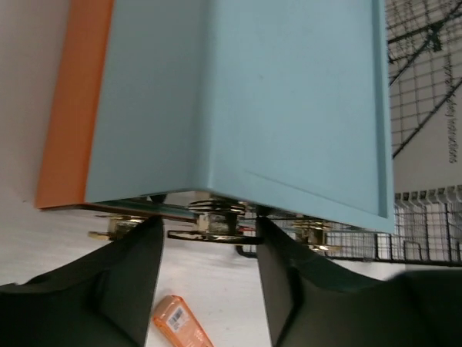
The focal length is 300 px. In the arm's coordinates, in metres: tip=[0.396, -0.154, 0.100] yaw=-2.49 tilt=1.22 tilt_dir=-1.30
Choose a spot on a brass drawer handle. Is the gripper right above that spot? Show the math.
Brass drawer handle: at (215, 225)
Where the gripper would land: (205, 222)
Gap right in the picture ≈ -0.016 m (measured parallel to the ground, though from here the point appears right of the landing spot)
Gap up in the picture ≈ -0.003 m
Picture right, in the arm's axes = (cos(yaw), sin(yaw)) = (cos(-2.49), sin(-2.49)) = (-0.795, -0.606)
Picture up, in the arm's axes = (-sin(yaw), cos(yaw)) = (0.606, -0.795)
Move = gap right × picture right + gap up × picture up = -0.016 × (-0.795, -0.606) + (-0.003) × (0.606, -0.795) = (0.011, 0.012) m
New position = tip + move = (0.396, -0.154) + (0.011, 0.012) = (0.407, -0.142) m
Length of the move = √(0.011² + 0.012²) = 0.016 m
Lined up (within 0.02 m)? 0.016 < 0.02, so yes
